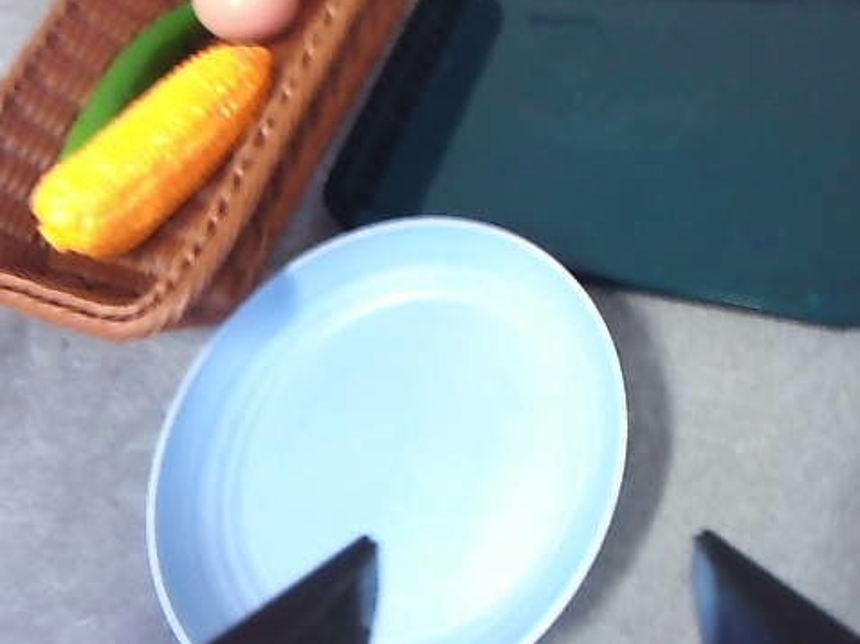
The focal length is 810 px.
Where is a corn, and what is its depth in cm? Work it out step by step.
Location: (105, 199)
Edges: (51, 243), (269, 62)
Size in the image = √((269 − 51)² + (243 − 62)²) = 283 px
True size ≈ 13.7 cm
Depth = focal length × true size ÷ size in the image = 810 × 13.7 ÷ 283 = 39.2 cm
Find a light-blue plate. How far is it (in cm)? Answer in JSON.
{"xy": [413, 392], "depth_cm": 34.5}
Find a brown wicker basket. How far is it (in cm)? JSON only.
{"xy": [197, 267], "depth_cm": 33.2}
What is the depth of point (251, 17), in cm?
42.7
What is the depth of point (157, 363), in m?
0.40
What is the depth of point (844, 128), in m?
0.33
